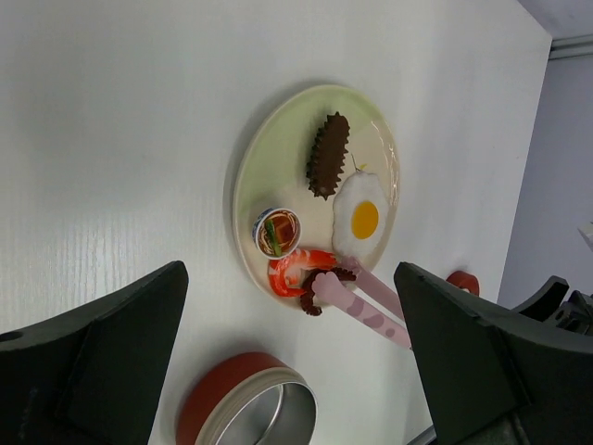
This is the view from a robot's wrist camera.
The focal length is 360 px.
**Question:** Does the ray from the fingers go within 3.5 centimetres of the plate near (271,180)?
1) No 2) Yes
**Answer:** 1)

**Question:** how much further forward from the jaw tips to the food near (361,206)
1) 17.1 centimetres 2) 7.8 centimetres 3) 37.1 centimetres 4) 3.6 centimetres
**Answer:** 1)

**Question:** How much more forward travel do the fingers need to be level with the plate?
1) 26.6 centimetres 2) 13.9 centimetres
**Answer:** 2)

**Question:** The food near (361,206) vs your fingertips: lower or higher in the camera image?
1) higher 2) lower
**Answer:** 1)

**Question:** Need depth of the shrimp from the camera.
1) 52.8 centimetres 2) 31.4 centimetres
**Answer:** 2)

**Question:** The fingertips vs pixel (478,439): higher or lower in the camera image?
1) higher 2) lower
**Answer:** 1)

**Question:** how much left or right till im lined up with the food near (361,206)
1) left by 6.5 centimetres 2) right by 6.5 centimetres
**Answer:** 2)

